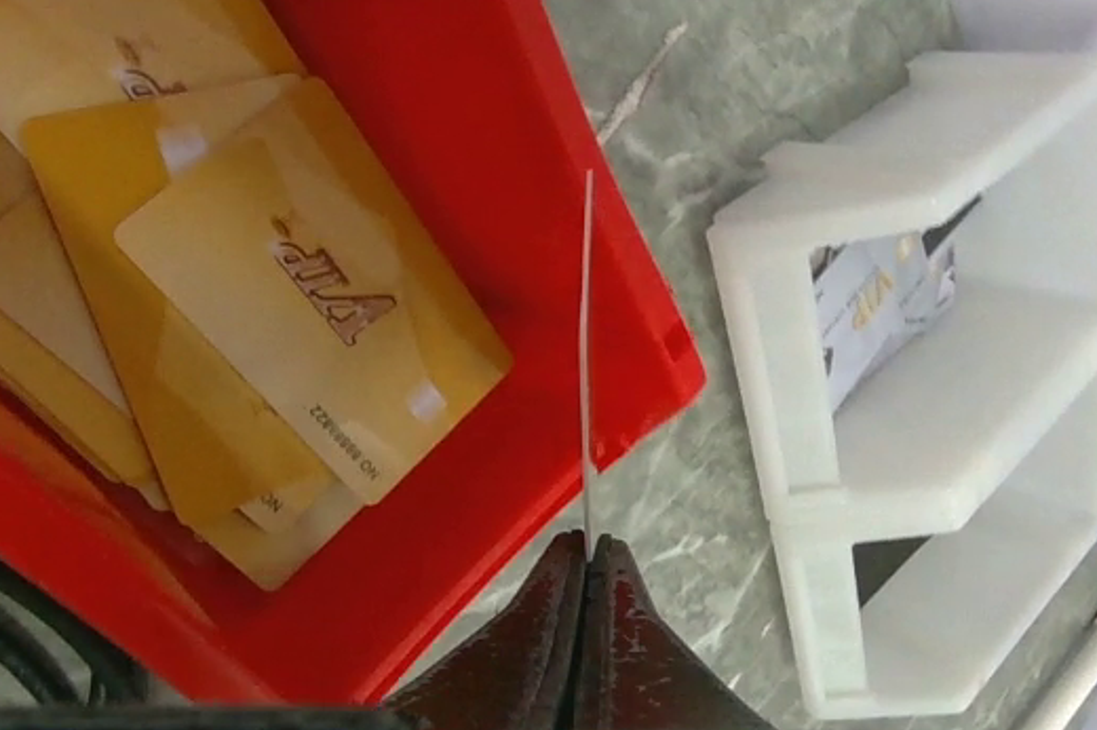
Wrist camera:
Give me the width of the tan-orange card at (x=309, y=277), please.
0.053 m

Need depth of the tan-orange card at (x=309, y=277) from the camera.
0.200 m

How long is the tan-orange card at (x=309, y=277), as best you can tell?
0.083 m

